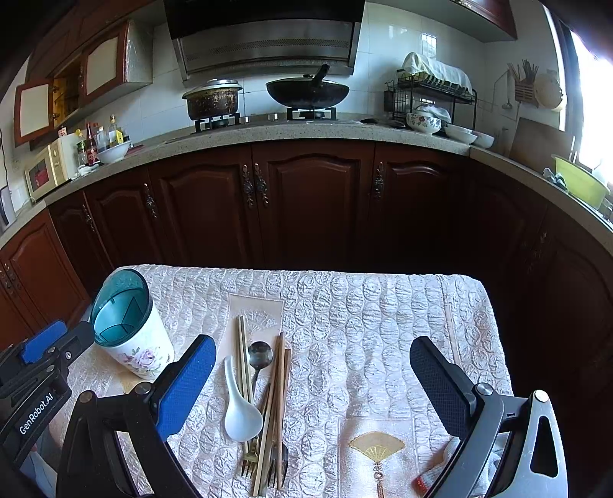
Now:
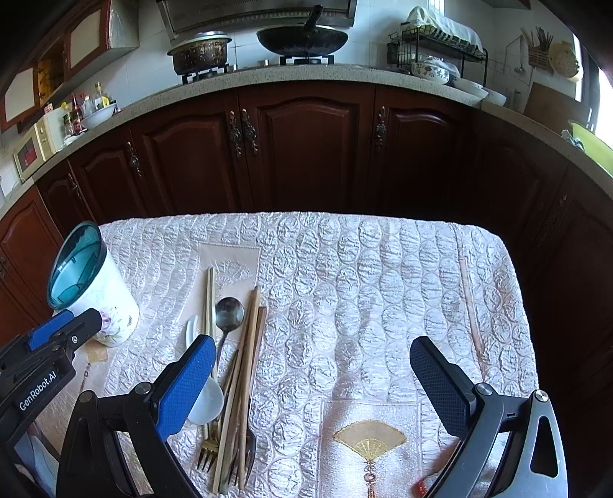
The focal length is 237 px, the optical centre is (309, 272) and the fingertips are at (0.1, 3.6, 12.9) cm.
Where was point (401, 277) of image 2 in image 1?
[397, 323]
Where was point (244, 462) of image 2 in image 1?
[281, 469]
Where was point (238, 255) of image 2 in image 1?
[265, 306]
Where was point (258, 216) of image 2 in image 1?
[280, 274]
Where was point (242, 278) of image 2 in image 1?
[269, 325]
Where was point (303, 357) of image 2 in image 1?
[323, 387]
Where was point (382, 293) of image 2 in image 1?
[382, 336]
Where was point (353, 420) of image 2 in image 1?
[363, 432]
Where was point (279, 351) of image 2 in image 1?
[303, 383]
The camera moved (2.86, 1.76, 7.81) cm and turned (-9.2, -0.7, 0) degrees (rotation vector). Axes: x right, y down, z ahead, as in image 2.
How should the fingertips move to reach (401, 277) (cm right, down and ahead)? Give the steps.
In image 1: (397, 323)
Lens distortion: small
Without the rotation = (397, 323) rotated by (9.2, 0.7, 0) degrees = (398, 284)
Shift in y = 284 - 277 = 7 px, too small to triangulate
Estimated depth ~ 29.1 cm
Right of the camera ~ 12.0 cm
Down from the camera ~ 0.6 cm
From the fingertips = (right, down, depth) - fingertips = (12.0, 0.6, 29.1) - (0.1, 3.6, 12.9) = (11.9, -3.0, 16.2) cm
Between the fingers? no
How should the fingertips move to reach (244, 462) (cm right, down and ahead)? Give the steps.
In image 1: (281, 469)
Lens distortion: too large to triangulate
Estimated depth ~ 15.8 cm
Right of the camera ~ -5.9 cm
Down from the camera ~ 17.2 cm
From the fingertips = (right, down, depth) - fingertips = (-5.9, 17.2, 15.8) - (0.1, 3.6, 12.9) = (-6.0, 13.6, 2.9) cm
Between the fingers? no
